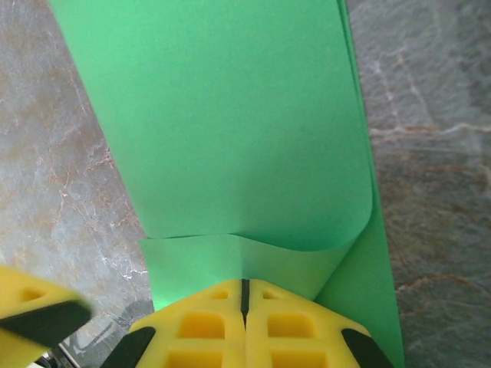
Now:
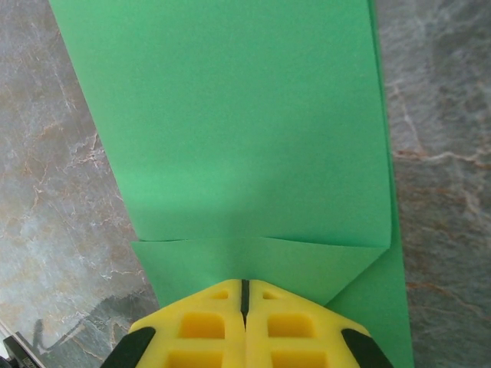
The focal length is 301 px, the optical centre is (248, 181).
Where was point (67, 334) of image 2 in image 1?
[99, 336]
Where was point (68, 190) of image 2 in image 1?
[89, 192]
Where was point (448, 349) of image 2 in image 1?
[477, 349]
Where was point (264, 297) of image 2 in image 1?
moved
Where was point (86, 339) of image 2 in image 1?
[113, 339]
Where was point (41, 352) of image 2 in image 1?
[77, 352]
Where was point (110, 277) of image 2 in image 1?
[130, 277]
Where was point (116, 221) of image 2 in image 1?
[132, 220]
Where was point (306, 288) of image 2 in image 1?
moved
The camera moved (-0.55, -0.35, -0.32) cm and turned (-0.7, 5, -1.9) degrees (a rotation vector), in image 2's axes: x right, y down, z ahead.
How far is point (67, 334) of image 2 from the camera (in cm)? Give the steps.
Same point in image 1: (99, 336)
Lens distortion: small
Without the rotation = (99, 336) rotated by (0.7, -5, 1.9) degrees = (60, 333)
Parallax in x = 60 - 67 = -7 px, too small to triangulate
Estimated depth ≈ 24.5 cm
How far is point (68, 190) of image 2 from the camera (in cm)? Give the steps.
Same point in image 1: (89, 192)
Lens distortion: small
Without the rotation = (89, 192) rotated by (0.7, -5, 1.9) degrees = (54, 183)
Parallax in x = 54 - 68 = -14 px
Pixels from centre = 54 - 248 = -194 px
Depth = (focal length * move right - pixels from centre * move ahead) / parallax = (301 * (-0.55) - (-194) * (-0.32)) / (-14) = (-165.55 - 62.08) / (-14) = -227.63 / (-14) = 16.3 cm
